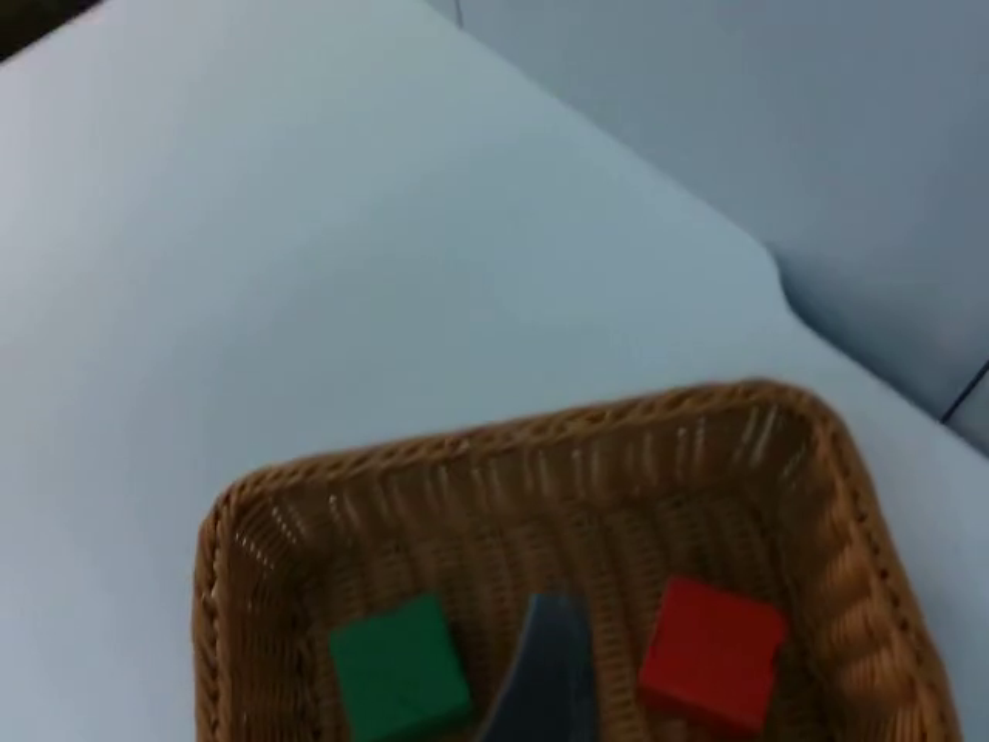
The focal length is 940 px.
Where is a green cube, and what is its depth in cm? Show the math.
Position in the image: (399, 668)
Edge pixels: (342, 695), (457, 655)
Size in the image = √((457 − 342)² + (695 − 655)²) = 122 px
True size ≈ 4.9 cm
Distance from the camera = focal length × true size / size in the image = 940 × 4.9 / 122 = 37.8 cm
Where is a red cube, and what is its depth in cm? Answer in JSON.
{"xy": [711, 653], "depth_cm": 38.0}
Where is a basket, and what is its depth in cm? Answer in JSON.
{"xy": [512, 436], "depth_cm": 43.0}
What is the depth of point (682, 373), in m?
0.508
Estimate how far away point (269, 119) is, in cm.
61.8
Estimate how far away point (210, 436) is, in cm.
51.5
